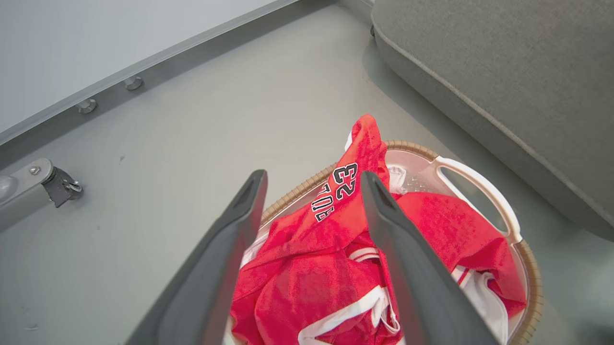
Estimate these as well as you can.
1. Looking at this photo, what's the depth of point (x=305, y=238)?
24.3 centimeters.
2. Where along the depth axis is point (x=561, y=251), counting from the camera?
38.7 centimeters.
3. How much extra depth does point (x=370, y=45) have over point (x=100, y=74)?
13.4 centimeters.
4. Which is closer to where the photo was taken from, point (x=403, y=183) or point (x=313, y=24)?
Point (x=403, y=183).
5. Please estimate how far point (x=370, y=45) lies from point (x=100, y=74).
59.9 centimeters.
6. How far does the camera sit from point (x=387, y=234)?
8.4 centimeters.
